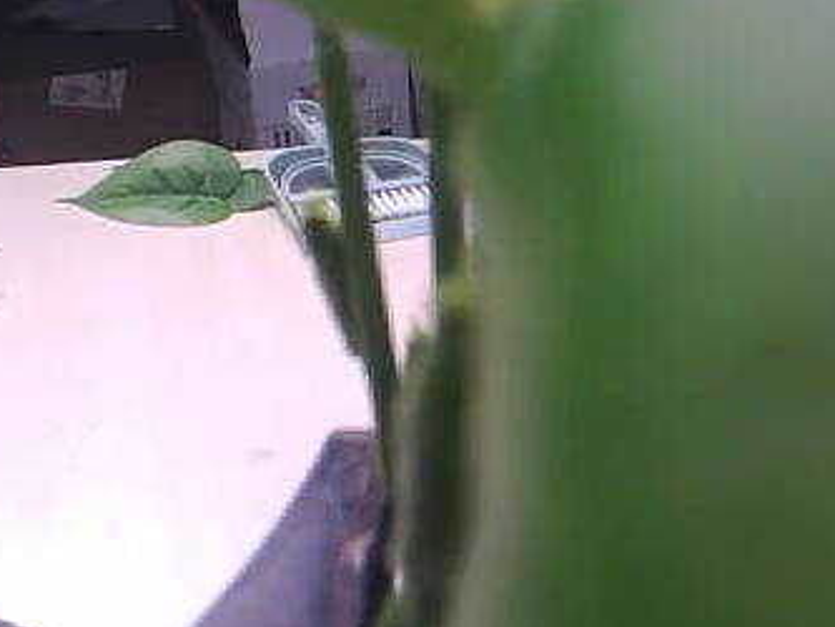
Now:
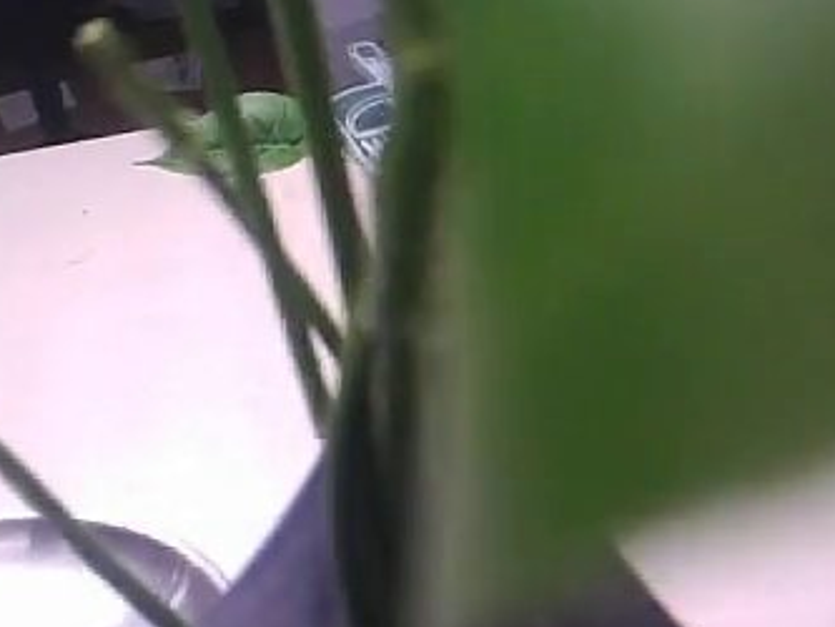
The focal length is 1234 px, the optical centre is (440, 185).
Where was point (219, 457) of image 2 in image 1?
[124, 549]
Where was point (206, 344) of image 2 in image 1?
[119, 417]
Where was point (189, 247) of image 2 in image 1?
[108, 304]
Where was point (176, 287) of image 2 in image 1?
[92, 348]
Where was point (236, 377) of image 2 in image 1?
[149, 459]
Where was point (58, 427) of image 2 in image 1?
out of view
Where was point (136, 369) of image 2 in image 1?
[42, 438]
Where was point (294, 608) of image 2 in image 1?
on the gripper
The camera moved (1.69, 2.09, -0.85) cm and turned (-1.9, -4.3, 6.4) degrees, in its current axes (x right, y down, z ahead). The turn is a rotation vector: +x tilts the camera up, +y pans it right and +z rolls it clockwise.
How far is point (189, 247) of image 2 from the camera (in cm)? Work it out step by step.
Same point in image 1: (108, 304)
Lens distortion: small
With the camera's turn undone = (108, 304) rotated by (1.9, 4.3, -6.4) degrees = (219, 292)
Parallax in y = 292 - 247 = 45 px
Pixels from centre = 292 - 185 = 107 px
Depth = (focal length · move down - pixels from centre · move ahead) / parallax = (1234 · 2.09 - 107 · (-0.85)) / 45 = (2579.06 - (-90.95)) / 45 = 2670.01 / 45 = 59.3 cm
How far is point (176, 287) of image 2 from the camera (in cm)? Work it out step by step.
Same point in image 1: (92, 348)
Lens distortion: small
With the camera's turn undone = (92, 348) rotated by (1.9, 4.3, -6.4) degrees = (209, 336)
Parallax in y = 336 - 287 = 49 px
Pixels from centre = 336 - 185 = 151 px
Depth = (focal length · move down - pixels from centre · move ahead) / parallax = (1234 · 2.09 - 151 · (-0.85)) / 49 = (2579.06 - (-128.35)) / 49 = 2707.41 / 49 = 55.3 cm
